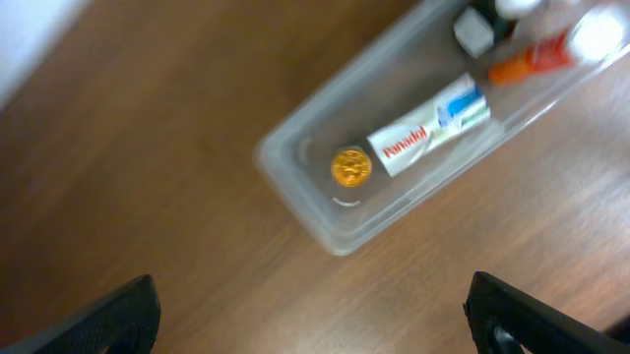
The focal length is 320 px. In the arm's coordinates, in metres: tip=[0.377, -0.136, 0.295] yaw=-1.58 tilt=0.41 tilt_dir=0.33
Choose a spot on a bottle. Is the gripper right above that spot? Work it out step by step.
Bottle: pixel (486, 24)
Going straight down, the gripper lands at: (350, 187)
Error right in the image: about 0.128 m
Error up in the image: about 0.166 m
Image right, in the arm's axes = (cos(yaw), sin(yaw)) = (cos(-1.58), sin(-1.58)) = (-0.009, -1.000)
Image up, in the arm's axes = (-sin(yaw), cos(yaw)) = (1.000, -0.009)
Move = error right * image right + error up * image up = 0.128 * (-0.009, -1.000) + 0.166 * (1.000, -0.009) = (0.165, -0.129) m
Goal = tip + move = (0.377, -0.136) + (0.165, -0.129) = (0.542, -0.265) m
Distance to move = sqrt(0.165^2 + (-0.129)^2) = 0.209 m
Lined up (within 0.02 m)? 0.209 >= 0.02, so no
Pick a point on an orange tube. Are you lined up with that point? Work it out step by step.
Orange tube: pixel (547, 57)
Going straight down, the gripper lands at: (350, 187)
Error right in the image: about 0.163 m
Error up in the image: about 0.122 m
Image right, in the arm's axes = (cos(yaw), sin(yaw)) = (cos(-1.58), sin(-1.58)) = (-0.009, -1.000)
Image up, in the arm's axes = (-sin(yaw), cos(yaw)) = (1.000, -0.009)
Move = error right * image right + error up * image up = 0.163 * (-0.009, -1.000) + 0.122 * (1.000, -0.009) = (0.121, -0.164) m
Goal = tip + move = (0.377, -0.136) + (0.121, -0.164) = (0.498, -0.300) m
Distance to move = sqrt(0.121^2 + (-0.164)^2) = 0.204 m
Lined up (within 0.02 m)? 0.204 >= 0.02, so no
